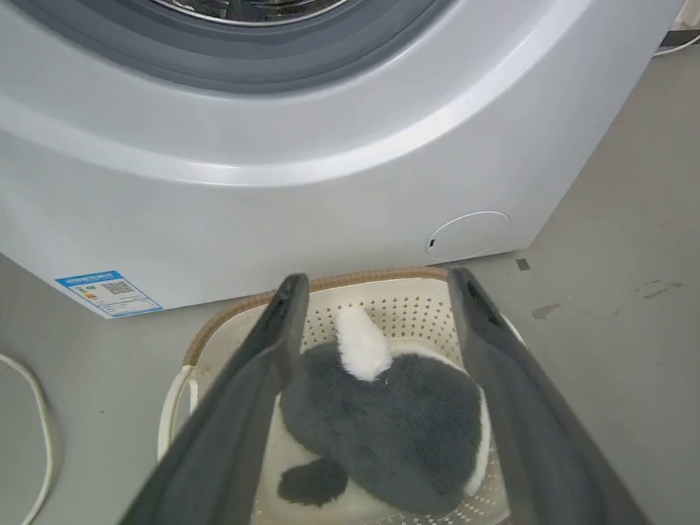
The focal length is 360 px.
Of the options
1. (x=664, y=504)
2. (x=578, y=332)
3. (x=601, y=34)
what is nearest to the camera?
(x=601, y=34)

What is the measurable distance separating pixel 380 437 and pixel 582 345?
12.77 inches

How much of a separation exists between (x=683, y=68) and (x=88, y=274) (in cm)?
125.2

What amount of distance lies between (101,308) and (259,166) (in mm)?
317

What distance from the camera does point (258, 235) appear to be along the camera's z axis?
392 mm

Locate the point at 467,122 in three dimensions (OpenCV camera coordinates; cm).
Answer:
(10.1, -12.1, 29.6)

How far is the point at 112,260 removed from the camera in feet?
1.295

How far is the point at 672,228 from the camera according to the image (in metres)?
0.548

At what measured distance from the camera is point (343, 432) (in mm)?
345

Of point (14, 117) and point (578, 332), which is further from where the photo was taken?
point (578, 332)

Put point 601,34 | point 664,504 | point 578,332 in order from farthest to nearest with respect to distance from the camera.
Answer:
point 578,332, point 664,504, point 601,34

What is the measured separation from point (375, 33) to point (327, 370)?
302 millimetres

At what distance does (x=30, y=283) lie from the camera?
57.5 cm

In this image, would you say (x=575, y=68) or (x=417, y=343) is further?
(x=417, y=343)

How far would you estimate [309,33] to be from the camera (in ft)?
0.922

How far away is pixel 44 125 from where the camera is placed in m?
0.265

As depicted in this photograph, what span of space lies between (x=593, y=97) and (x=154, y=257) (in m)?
0.460

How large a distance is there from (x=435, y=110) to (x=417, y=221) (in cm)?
13.9

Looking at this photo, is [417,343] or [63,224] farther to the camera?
[417,343]

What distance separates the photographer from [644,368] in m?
0.441

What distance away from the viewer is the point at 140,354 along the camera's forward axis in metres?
0.508

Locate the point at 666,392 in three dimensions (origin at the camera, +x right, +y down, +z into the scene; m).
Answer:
(0.409, 0.170, 0.422)

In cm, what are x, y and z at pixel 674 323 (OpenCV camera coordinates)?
(46.5, 8.9, 46.8)
